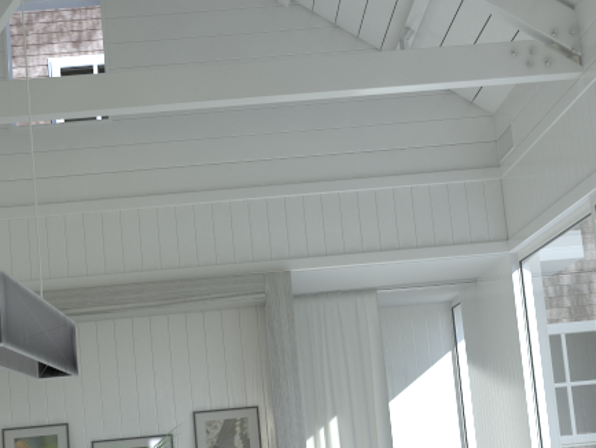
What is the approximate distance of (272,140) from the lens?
358 inches

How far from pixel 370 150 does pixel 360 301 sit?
1.67 meters

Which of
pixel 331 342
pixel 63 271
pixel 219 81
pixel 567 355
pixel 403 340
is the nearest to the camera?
pixel 219 81

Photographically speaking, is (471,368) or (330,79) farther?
(471,368)

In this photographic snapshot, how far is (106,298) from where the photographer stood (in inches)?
345

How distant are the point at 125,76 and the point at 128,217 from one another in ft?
7.67

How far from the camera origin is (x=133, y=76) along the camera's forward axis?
6777 mm

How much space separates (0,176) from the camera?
29.4 feet

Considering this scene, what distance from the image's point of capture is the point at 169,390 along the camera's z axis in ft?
29.8

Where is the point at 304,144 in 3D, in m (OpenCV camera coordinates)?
(0.05, -0.59, 9.11)

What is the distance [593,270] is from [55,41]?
7.34m

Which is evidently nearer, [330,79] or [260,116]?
[330,79]

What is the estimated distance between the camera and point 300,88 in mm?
6803

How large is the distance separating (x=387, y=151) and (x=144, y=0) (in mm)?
2166

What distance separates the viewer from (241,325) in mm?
9192

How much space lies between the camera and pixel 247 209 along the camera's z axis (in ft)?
29.6

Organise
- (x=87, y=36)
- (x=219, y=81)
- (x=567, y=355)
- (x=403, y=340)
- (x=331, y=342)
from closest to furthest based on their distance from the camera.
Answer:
1. (x=219, y=81)
2. (x=567, y=355)
3. (x=331, y=342)
4. (x=403, y=340)
5. (x=87, y=36)

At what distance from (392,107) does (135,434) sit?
3.13 m

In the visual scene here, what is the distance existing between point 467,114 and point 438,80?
2.41m

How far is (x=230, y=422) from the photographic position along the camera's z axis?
9043mm

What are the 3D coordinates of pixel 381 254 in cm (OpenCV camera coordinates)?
(61, 23, 897)

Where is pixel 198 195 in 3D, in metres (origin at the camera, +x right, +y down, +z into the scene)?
(-0.74, -0.21, 8.99)

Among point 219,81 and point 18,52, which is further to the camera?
point 18,52
